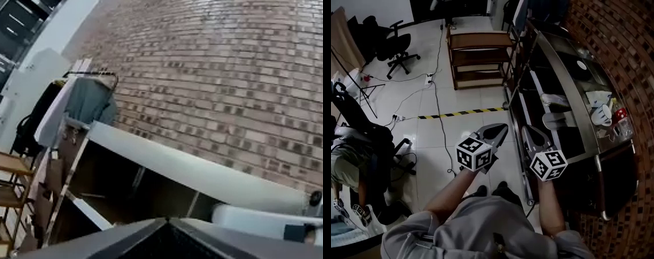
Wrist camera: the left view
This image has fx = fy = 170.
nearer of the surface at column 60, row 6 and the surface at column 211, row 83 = surface at column 211, row 83
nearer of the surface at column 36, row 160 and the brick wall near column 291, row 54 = brick wall near column 291, row 54
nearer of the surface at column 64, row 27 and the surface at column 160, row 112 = surface at column 160, row 112
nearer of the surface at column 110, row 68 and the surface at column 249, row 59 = surface at column 249, row 59
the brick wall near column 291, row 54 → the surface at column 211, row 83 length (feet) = 1.9
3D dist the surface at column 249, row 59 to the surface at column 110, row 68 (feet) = 4.5
